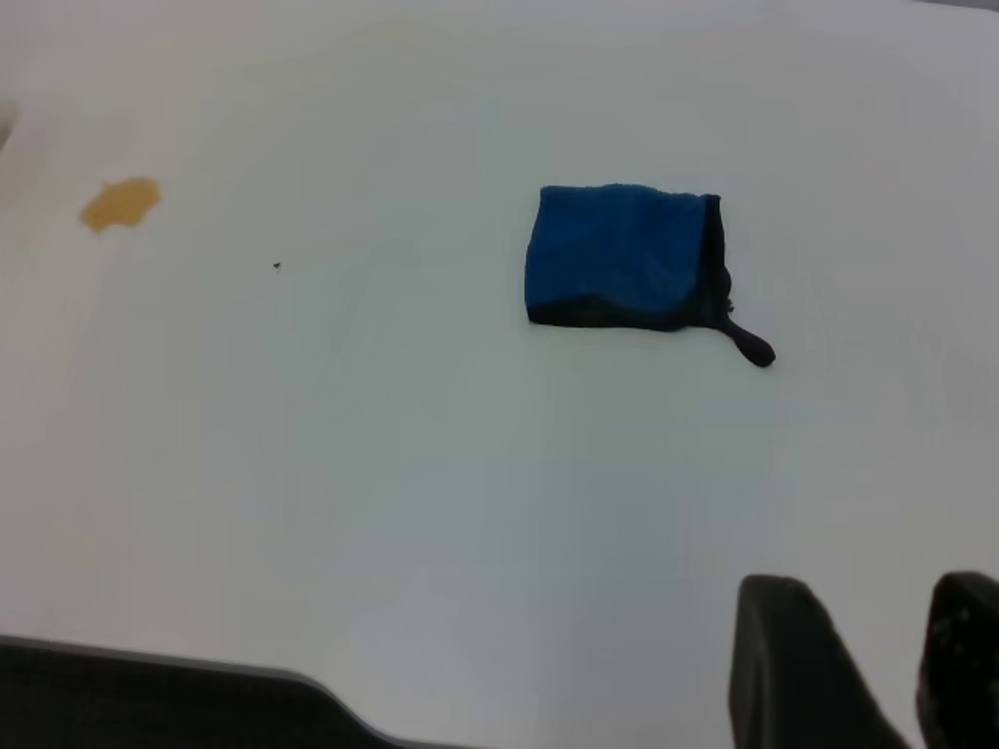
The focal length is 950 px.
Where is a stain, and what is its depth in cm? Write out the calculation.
Location: (120, 202)
Opposite edges: (80, 212), (161, 194)
Apparent size = √((161 - 80)² + (212 - 194)²) = 83 px
Real size ≈ 5.1 cm
Distance = focal length · real size / apparent size = 950 · 5.1 / 83 = 58.4 cm
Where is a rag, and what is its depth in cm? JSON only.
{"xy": [625, 258], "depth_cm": 58.6}
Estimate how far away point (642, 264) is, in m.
0.585
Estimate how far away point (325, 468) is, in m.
0.522
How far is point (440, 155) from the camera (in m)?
0.651
